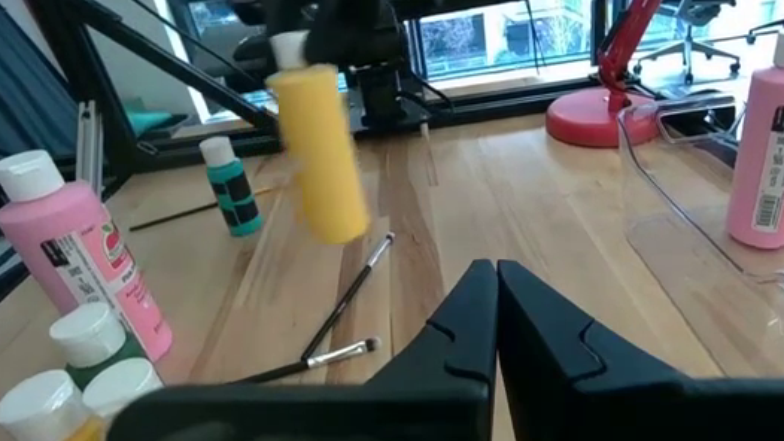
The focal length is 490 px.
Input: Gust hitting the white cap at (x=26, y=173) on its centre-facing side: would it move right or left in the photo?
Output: left
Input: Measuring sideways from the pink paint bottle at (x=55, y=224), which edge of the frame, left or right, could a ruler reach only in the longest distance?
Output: right
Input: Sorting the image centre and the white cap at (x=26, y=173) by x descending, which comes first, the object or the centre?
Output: the centre
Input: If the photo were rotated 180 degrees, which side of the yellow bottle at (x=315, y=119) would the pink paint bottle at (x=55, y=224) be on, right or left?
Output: right
